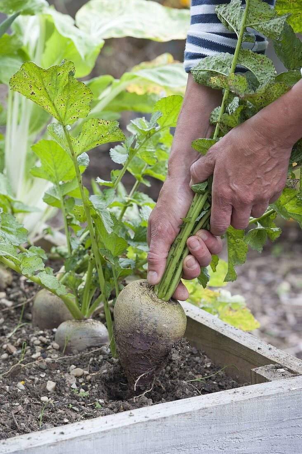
Input: Before the grasp: does the large radish root at x=145, y=332 fit within a 20 centimetres grip aperture? Answer yes or no.
Output: yes
Input: Let me know the depth of the green leaf at x=54, y=90.
Output: approximately 100 centimetres
